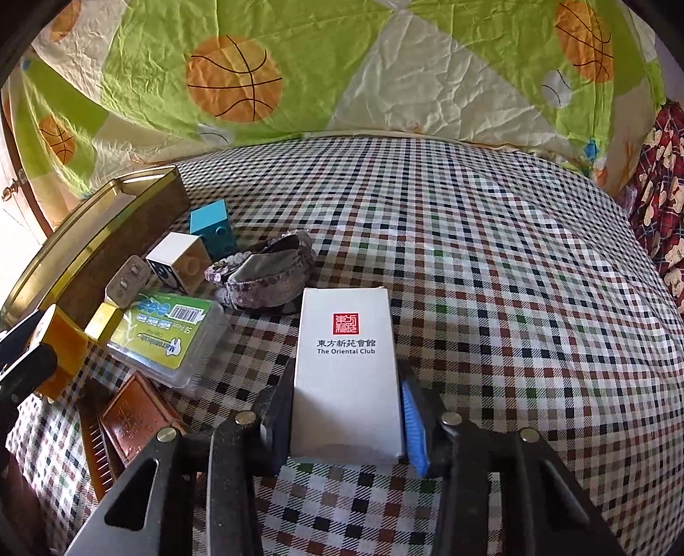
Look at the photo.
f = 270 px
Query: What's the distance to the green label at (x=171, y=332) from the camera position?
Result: Its depth is about 120 mm.
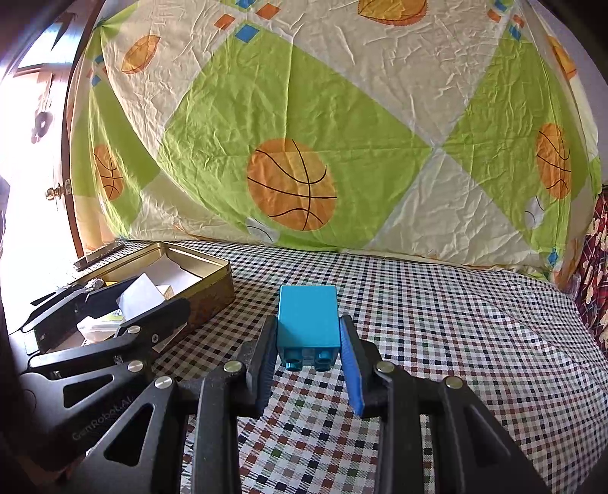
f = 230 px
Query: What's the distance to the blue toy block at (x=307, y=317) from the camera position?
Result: Its depth is about 115 mm.
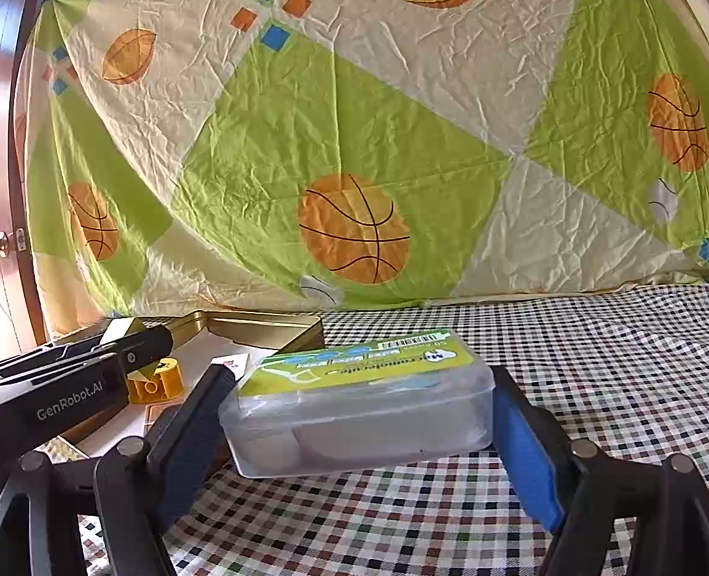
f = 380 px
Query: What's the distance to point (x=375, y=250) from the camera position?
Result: Its depth is about 523 mm.
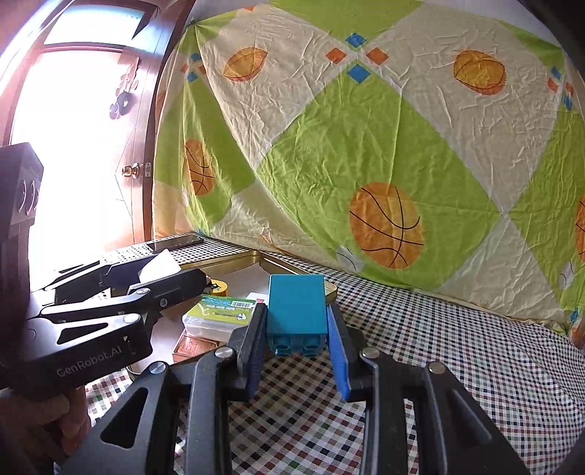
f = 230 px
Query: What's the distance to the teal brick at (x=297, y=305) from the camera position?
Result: Its depth is about 116 mm.
